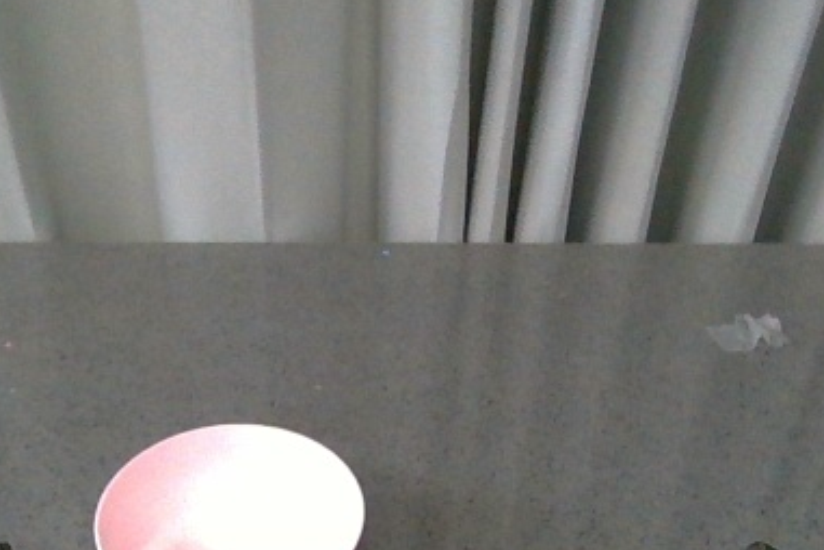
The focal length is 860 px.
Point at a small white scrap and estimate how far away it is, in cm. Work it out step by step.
Location: (749, 334)
Endpoints: (708, 333), (783, 333)
Size in pixels = 783 - 708 = 75 px
Physical size ~ 5.2 cm
Distance = focal length * physical size / size in pixels = 860 * 5.2 / 75 = 59.6 cm
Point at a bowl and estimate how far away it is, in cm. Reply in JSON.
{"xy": [230, 538], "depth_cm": 43.2}
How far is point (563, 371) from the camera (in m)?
0.559
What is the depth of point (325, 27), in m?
0.625
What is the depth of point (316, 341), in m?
0.590
